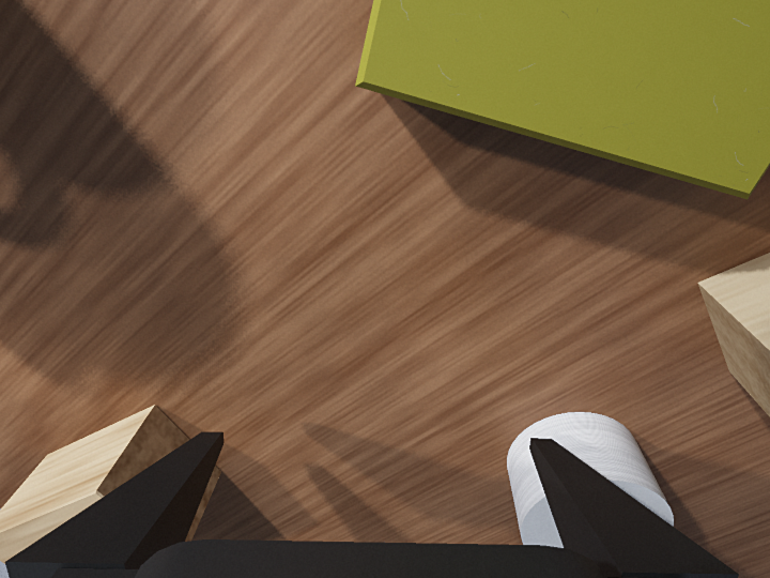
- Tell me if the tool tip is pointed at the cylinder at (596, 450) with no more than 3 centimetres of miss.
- no
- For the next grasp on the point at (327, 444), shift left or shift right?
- left
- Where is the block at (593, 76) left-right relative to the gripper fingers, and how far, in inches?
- right: 1.7 inches
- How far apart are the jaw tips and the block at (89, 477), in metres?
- 0.094 metres
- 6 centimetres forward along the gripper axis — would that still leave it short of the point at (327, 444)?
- no
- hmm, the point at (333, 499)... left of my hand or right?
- left
